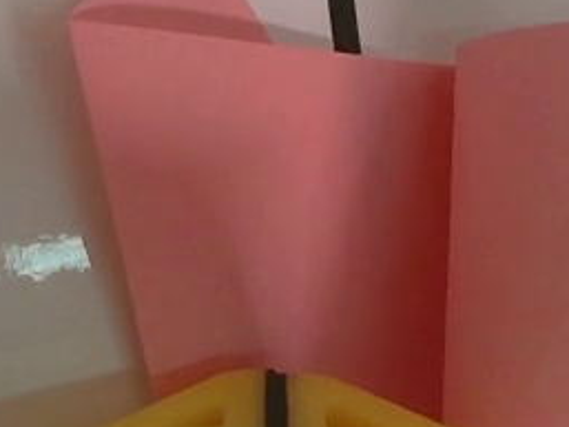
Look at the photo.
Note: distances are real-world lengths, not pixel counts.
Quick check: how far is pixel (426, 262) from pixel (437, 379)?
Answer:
14 millimeters
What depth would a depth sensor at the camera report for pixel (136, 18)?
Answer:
91 millimeters
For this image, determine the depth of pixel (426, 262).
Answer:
108 millimeters
